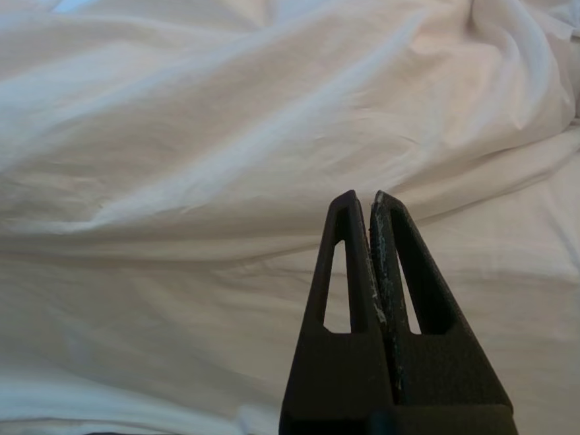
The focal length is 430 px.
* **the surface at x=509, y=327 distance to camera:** 30.3 centimeters
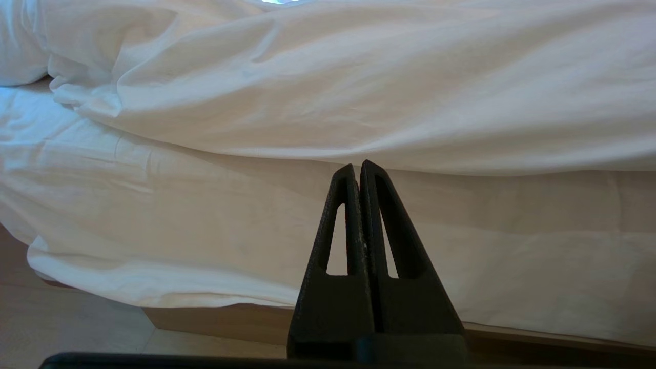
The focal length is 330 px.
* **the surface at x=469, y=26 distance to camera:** 33.2 centimeters
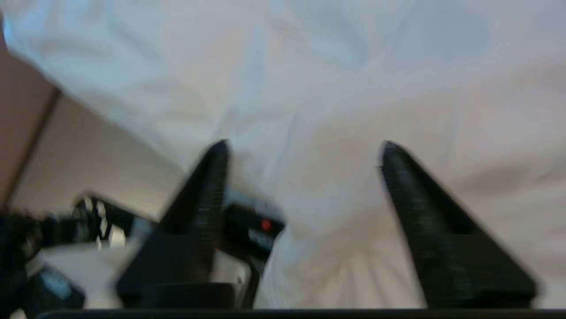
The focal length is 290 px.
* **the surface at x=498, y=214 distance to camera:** 29.1 centimeters
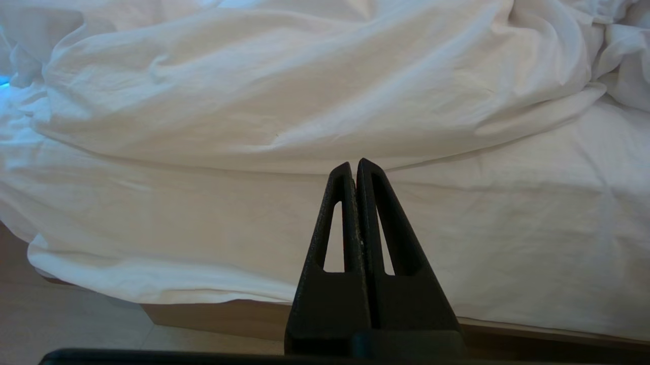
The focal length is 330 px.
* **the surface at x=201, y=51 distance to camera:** 36.1 centimeters
